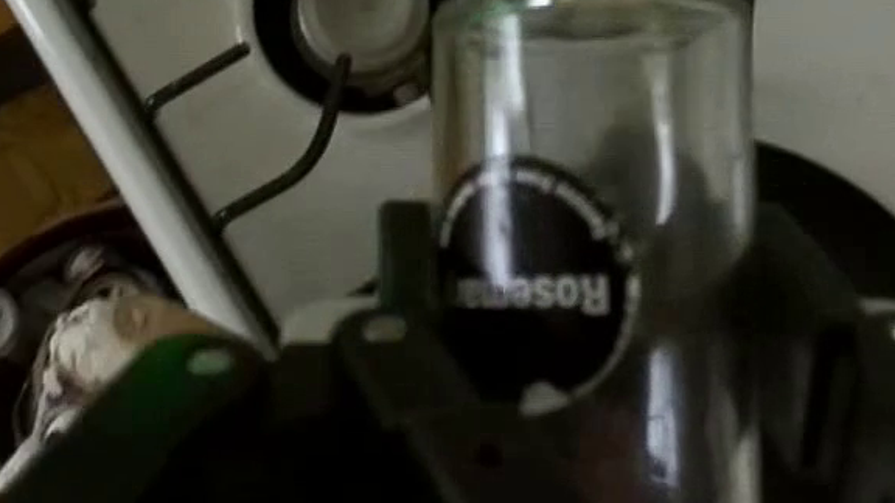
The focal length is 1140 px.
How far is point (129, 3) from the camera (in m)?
0.514
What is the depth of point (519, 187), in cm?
14.5
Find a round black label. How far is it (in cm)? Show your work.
Location: (538, 274)
Edges: (532, 159), (545, 382)
Size in the image = √((545 - 532)² + (382 - 159)²) = 223 px
Real size ≈ 2.8 cm
Depth = focal length × real size / size in the image = 1140 × 2.8 / 223 = 14.3 cm
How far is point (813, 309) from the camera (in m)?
0.134
